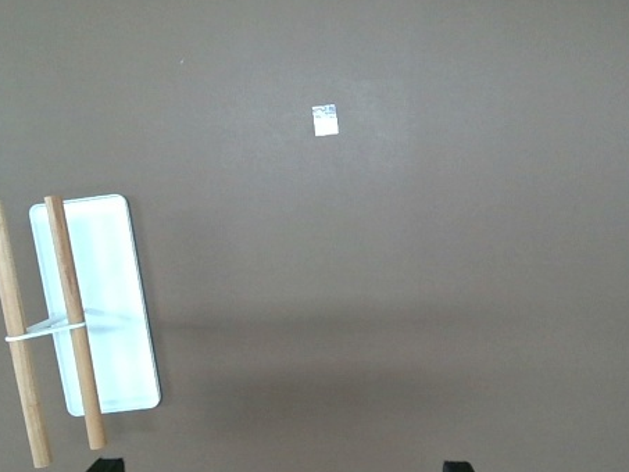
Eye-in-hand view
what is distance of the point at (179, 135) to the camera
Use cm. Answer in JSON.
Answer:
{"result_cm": 57.8}
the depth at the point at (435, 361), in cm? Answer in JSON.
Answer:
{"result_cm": 58.8}
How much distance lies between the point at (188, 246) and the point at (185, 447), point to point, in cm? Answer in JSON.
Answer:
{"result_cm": 23.2}
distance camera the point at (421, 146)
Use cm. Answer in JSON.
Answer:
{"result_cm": 57.2}
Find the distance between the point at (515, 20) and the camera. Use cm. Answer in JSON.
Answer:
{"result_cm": 56.0}
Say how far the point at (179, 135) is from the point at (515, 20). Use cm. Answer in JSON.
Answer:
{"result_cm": 36.8}
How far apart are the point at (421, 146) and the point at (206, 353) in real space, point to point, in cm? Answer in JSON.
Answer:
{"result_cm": 32.5}
